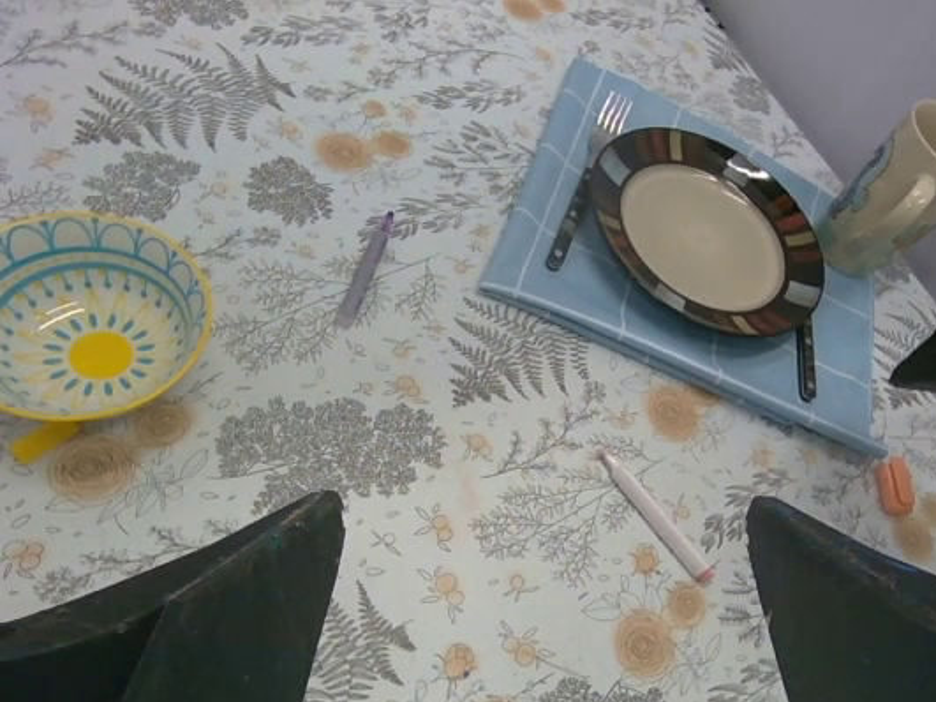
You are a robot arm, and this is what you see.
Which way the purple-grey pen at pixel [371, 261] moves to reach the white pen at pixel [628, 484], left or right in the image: right.
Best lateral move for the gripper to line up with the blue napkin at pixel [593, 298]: right.
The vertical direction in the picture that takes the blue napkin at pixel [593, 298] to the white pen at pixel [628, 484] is down.
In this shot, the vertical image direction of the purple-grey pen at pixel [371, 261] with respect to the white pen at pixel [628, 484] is up.
